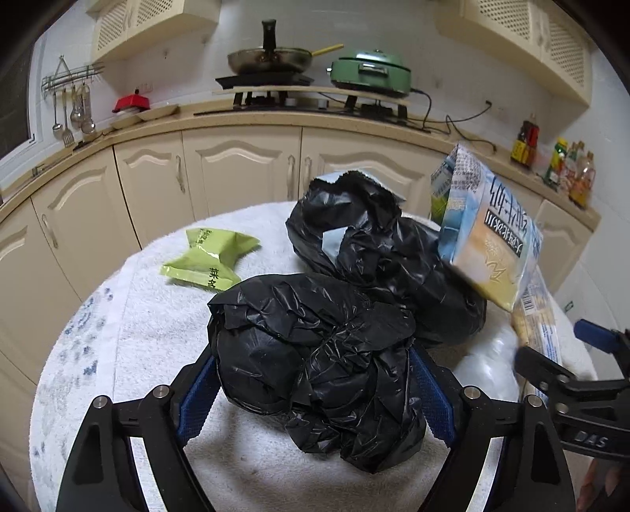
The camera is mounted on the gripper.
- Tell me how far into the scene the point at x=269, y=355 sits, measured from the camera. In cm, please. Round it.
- about 9 cm
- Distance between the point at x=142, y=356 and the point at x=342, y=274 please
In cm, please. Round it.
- about 16 cm
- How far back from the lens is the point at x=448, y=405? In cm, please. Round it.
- about 7 cm
